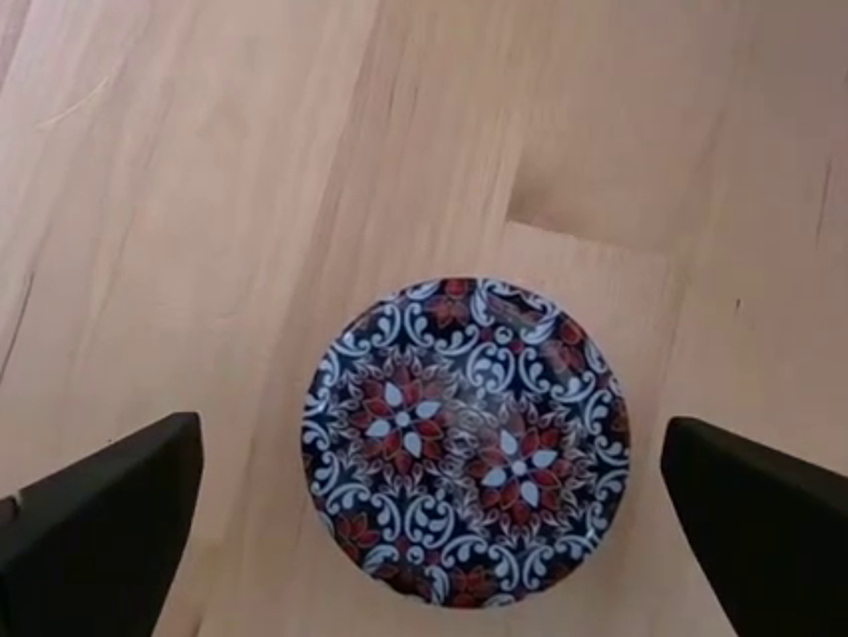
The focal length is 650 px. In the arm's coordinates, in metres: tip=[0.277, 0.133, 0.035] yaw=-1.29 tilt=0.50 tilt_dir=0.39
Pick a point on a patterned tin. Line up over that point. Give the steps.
Patterned tin: pixel (466, 438)
Where the gripper would land: (441, 444)
Error right in the picture: about 0.004 m
Error up in the picture: about 0.001 m
Picture right, in the arm's axes = (cos(yaw), sin(yaw)) = (cos(-1.29), sin(-1.29)) = (0.277, -0.961)
Picture up, in the arm's axes = (-sin(yaw), cos(yaw)) = (0.961, 0.277)
Move = error right * picture right + error up * picture up = 0.004 * (0.277, -0.961) + 0.001 * (0.961, 0.277) = (0.002, -0.004) m
Target = tip + move = (0.277, 0.133) + (0.002, -0.004) = (0.279, 0.129) m
Distance to move = sqrt(0.002^2 + (-0.004)^2) = 0.004 m
Lined up to begin with (within 0.02 m)? 0.004 < 0.02, so yes
